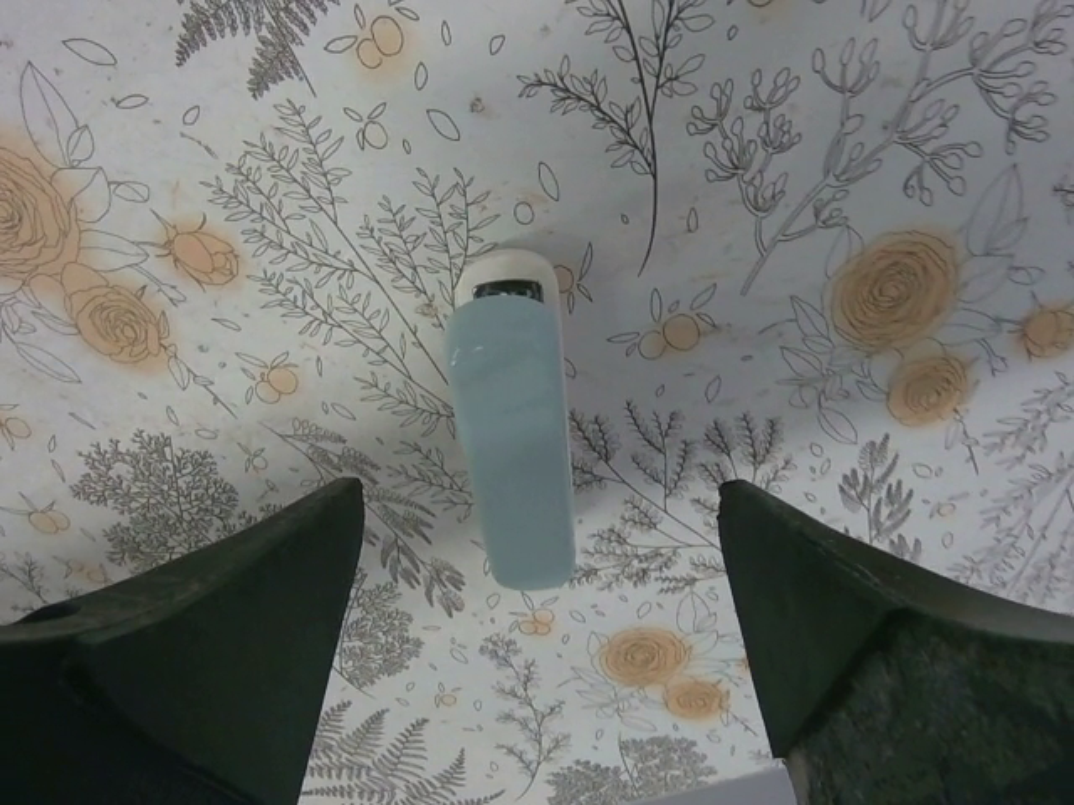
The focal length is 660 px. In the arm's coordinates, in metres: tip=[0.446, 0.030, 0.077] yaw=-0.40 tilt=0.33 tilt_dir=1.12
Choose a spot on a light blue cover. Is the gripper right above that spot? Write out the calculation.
Light blue cover: at (505, 364)
Going straight down, the gripper lands at: (539, 429)
Error right in the image ≈ -0.007 m
Error up in the image ≈ 0.020 m
Image right, in the arm's axes = (cos(yaw), sin(yaw)) = (cos(-0.40), sin(-0.40)) = (0.921, -0.389)
Image up, in the arm's axes = (-sin(yaw), cos(yaw)) = (0.389, 0.921)
Move = error right · image right + error up · image up = -0.007 · (0.921, -0.389) + 0.020 · (0.389, 0.921) = (0.001, 0.021) m
Goal = tip + move = (0.446, 0.030) + (0.001, 0.021) = (0.447, 0.051) m
Distance to move = √(0.001² + 0.021²) = 0.021 m
Lined up (within 0.02 m)? 0.021 ≥ 0.02, so no
